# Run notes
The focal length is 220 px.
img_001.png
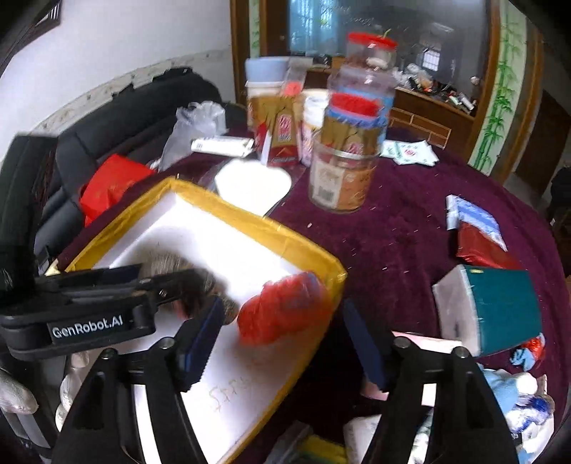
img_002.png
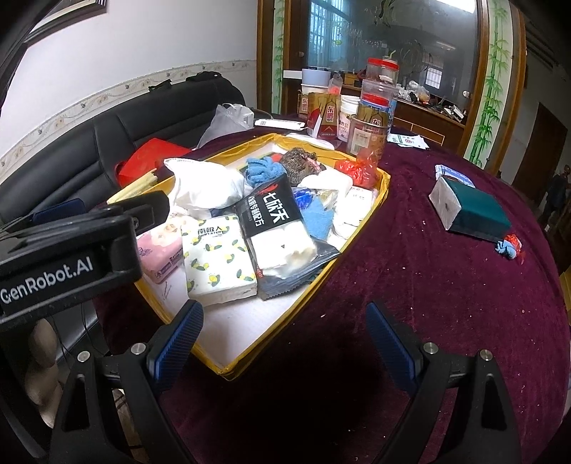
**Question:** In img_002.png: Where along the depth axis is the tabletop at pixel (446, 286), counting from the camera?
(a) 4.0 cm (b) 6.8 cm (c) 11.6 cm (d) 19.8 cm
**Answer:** (d)

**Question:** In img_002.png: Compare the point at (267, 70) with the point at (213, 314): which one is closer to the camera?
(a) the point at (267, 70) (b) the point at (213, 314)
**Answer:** (b)

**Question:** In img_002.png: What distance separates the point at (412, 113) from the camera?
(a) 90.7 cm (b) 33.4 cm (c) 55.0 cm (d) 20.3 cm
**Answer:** (a)

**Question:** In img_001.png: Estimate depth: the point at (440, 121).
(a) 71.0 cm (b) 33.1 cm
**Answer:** (a)

